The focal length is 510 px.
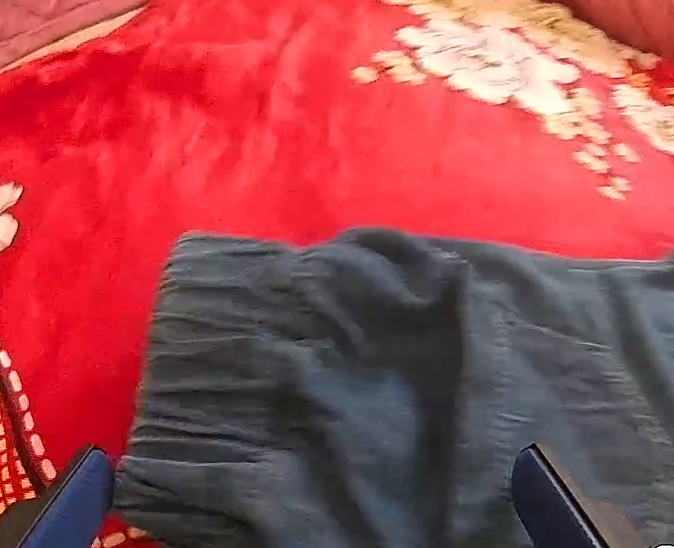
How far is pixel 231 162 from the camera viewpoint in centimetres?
24.5

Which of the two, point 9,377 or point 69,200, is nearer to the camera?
point 9,377

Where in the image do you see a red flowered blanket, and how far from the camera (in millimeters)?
[229,121], 270 millimeters

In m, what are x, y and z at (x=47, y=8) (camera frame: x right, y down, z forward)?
(-0.259, -0.252, 0.362)

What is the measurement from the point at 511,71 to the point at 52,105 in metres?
0.34

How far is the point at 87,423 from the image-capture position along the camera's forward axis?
141 millimetres

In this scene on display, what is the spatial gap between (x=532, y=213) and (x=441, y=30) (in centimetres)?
24.5

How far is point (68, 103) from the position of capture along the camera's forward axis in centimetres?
26.5

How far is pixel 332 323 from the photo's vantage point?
121 millimetres

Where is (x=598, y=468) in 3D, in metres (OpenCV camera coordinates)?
(0.093, 0.066, 0.151)

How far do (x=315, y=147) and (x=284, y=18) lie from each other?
192 mm

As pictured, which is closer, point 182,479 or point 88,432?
point 182,479

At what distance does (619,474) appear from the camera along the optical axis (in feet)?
0.49

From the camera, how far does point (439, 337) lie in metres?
0.13

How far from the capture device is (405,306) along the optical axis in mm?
131

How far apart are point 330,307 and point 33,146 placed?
220 mm

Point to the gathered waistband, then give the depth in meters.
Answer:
(196, 383), 0.110 meters

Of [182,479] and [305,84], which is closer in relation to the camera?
[182,479]

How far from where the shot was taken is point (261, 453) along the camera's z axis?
0.337 ft
